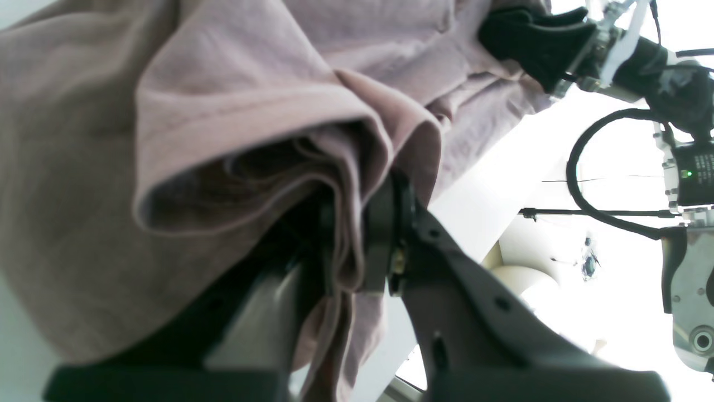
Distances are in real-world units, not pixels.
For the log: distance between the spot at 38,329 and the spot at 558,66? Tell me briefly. About 13.6 inches apart.
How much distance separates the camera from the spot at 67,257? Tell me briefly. Estimated at 3.9 inches.
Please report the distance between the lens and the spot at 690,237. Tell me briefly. About 9.2 inches.
